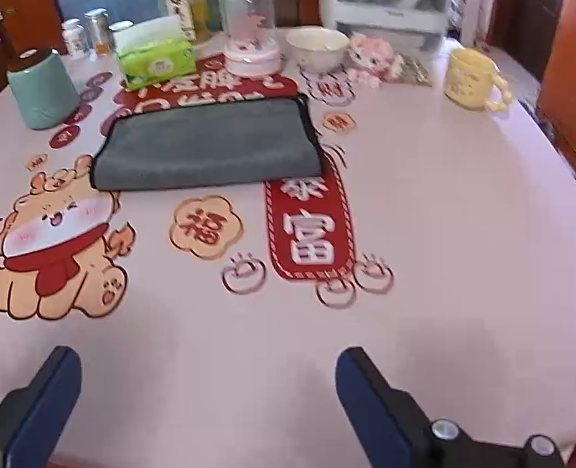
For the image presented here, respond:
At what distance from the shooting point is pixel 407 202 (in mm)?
455

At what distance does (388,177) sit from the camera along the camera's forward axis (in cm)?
48.3

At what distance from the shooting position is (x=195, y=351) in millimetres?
328

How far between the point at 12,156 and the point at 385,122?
62.2cm

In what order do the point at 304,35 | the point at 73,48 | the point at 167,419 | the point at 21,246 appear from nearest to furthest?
the point at 167,419 → the point at 21,246 → the point at 304,35 → the point at 73,48

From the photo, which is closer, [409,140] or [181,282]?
[181,282]

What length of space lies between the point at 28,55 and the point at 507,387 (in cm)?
80.9

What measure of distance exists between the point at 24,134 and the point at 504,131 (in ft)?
2.83

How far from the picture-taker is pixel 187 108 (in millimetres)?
562

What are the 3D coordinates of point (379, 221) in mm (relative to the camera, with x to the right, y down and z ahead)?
(107, -14, 434)

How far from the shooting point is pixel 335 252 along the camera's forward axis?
0.40 meters

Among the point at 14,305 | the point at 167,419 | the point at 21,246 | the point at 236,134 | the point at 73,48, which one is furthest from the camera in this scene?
the point at 73,48

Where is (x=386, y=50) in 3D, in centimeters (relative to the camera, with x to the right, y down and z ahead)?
(18.3, -31.1, 58.9)

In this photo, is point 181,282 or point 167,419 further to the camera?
point 181,282

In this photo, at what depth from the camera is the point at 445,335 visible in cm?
34.6

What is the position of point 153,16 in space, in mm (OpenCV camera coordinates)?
(-306, -548, 792)

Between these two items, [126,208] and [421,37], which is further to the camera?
[421,37]

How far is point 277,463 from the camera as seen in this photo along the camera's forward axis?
0.27 meters

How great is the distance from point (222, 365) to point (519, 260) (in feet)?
1.20

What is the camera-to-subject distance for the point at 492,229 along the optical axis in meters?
0.43

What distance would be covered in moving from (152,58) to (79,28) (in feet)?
1.05

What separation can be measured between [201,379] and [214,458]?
7.4cm

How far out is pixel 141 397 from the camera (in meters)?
0.30
